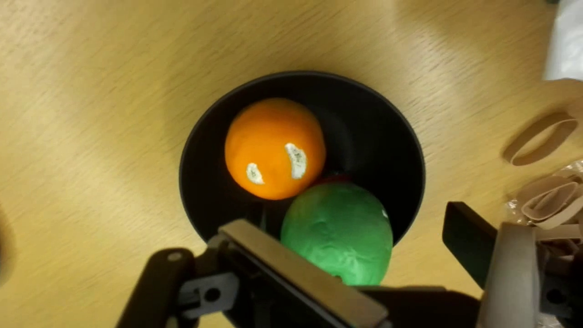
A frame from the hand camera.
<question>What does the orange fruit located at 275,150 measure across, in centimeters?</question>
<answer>7.0 cm.</answer>
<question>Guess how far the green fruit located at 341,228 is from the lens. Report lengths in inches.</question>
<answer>7.9 in.</answer>
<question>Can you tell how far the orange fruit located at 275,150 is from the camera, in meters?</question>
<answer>0.213 m.</answer>
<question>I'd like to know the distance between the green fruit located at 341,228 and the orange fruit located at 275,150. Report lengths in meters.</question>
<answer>0.063 m.</answer>
